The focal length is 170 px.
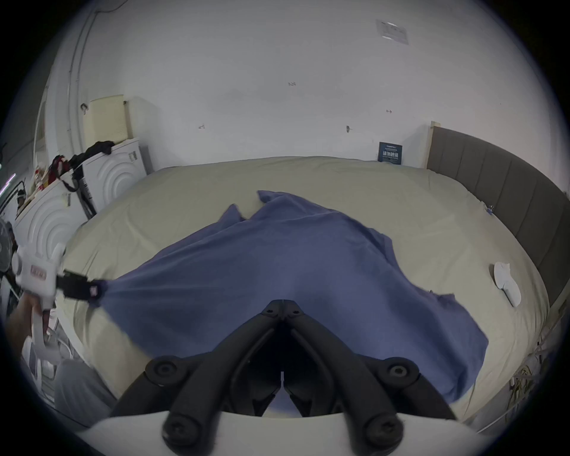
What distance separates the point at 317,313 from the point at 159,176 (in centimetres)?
121.1

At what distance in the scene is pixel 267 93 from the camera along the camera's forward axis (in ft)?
2.647

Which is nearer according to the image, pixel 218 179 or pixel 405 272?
pixel 405 272

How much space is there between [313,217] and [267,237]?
0.108 metres

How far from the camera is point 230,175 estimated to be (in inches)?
27.34

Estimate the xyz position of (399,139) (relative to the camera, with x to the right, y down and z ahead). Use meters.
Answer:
(0.752, -0.583, 0.844)

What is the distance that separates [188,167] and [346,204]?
105.5 cm

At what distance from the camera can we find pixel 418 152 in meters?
0.851

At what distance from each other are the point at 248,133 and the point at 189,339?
1106 mm

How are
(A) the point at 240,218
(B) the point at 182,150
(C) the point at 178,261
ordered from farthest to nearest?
(B) the point at 182,150, (A) the point at 240,218, (C) the point at 178,261

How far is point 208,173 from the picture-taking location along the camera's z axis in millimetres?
776

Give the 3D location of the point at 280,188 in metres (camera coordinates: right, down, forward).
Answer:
(-0.016, -0.129, 0.539)

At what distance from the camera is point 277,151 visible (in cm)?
102.0

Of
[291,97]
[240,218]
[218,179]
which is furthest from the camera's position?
[291,97]

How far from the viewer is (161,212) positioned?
0.460 meters

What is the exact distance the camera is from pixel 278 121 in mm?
907

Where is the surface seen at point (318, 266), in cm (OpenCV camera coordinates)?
(5.5, 6.2, 26.7)

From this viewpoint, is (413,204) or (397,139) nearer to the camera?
(413,204)

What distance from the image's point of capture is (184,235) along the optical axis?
0.354 metres

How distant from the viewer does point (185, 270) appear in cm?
26.2

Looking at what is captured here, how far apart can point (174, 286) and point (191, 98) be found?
4.108 feet

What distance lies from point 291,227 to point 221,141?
99.8 centimetres
